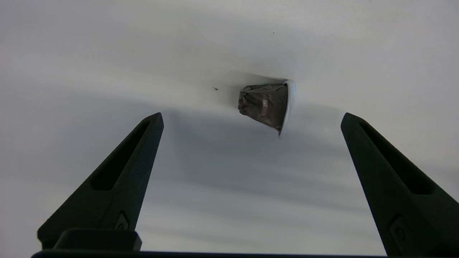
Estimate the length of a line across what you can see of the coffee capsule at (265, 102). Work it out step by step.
True span ≈ 2.6 cm
Edge pixels: (239, 94), (290, 110)
Apparent span = sqrt((290 - 239)^2 + (110 - 94)^2) = 53 px
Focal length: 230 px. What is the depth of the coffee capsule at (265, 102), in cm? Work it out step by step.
Distance = focal length * true span / apparent span = 230 * 2.6 / 53 = 11.3 cm
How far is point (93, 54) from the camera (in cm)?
12.3
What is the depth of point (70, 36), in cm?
11.9
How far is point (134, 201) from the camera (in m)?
0.089
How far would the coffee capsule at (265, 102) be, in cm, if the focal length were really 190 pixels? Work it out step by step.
Distance = focal length * true span / apparent span = 190 * 2.6 / 53 = 9.3 cm
